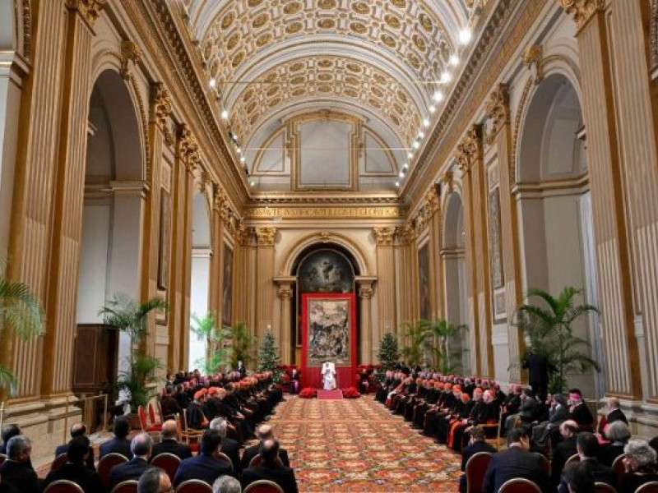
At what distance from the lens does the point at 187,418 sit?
9.62m

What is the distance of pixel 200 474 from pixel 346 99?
925 inches

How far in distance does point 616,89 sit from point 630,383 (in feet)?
12.6

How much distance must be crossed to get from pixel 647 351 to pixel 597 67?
12.9 feet

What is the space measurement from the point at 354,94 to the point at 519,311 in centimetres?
1679

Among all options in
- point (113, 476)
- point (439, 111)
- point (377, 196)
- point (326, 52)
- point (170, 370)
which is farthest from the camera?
point (377, 196)

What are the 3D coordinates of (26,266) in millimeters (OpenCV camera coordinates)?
(-3494, 233, 7340)

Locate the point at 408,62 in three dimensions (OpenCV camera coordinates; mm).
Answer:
(2640, -6115, 21125)

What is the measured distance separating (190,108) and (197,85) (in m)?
0.63

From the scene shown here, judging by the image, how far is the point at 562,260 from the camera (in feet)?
39.9

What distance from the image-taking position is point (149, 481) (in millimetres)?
3146

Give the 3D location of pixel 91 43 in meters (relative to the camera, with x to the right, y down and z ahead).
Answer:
(-3.52, -3.01, 9.41)

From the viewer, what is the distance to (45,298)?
7883 millimetres

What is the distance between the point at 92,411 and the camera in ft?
33.2

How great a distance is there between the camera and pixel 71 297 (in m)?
8.55

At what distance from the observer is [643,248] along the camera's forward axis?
299 inches

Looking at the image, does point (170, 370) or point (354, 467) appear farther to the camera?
point (170, 370)

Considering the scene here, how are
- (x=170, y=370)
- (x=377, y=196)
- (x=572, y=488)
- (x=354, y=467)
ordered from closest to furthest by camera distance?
(x=572, y=488) → (x=354, y=467) → (x=170, y=370) → (x=377, y=196)

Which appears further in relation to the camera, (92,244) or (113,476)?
(92,244)

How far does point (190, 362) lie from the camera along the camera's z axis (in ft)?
62.6

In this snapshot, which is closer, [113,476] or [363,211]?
[113,476]

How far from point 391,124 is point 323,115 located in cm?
323

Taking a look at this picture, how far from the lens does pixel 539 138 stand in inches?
485
